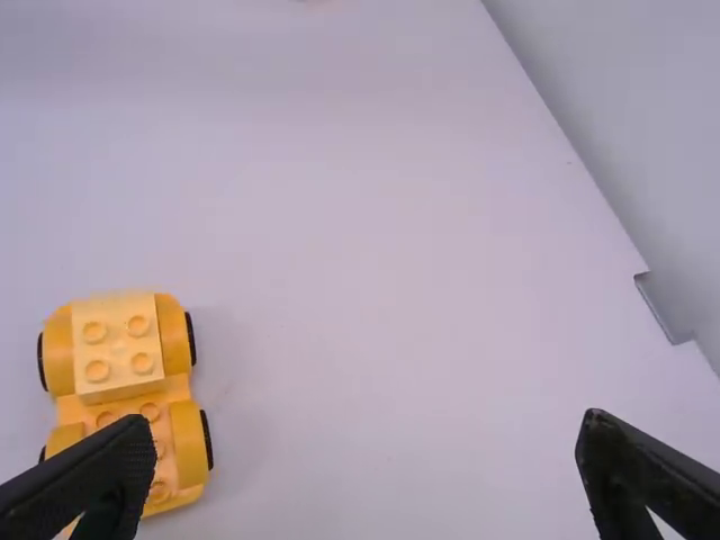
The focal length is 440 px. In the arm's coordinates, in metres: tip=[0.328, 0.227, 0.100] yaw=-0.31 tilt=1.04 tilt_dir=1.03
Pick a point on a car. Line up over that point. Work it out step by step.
Car: at (117, 348)
Spot straight below the gripper: (261, 492)
Gap right in the image: about -0.070 m
Gap up in the image: about 0.047 m
Image right, in the arm's axes = (cos(yaw), sin(yaw)) = (cos(-0.31), sin(-0.31)) = (0.952, -0.305)
Image up, in the arm's axes = (-sin(yaw), cos(yaw)) = (0.305, 0.952)
Move = gap right * image right + gap up * image up = -0.070 * (0.952, -0.305) + 0.047 * (0.305, 0.952) = (-0.052, 0.066) m
Goal = tip + move = (0.328, 0.227) + (-0.052, 0.066) = (0.276, 0.293) m
Distance to move = sqrt((-0.052)^2 + 0.066^2) = 0.084 m
Lined up before the move (within 0.02 m)? 0.084 >= 0.02, so no
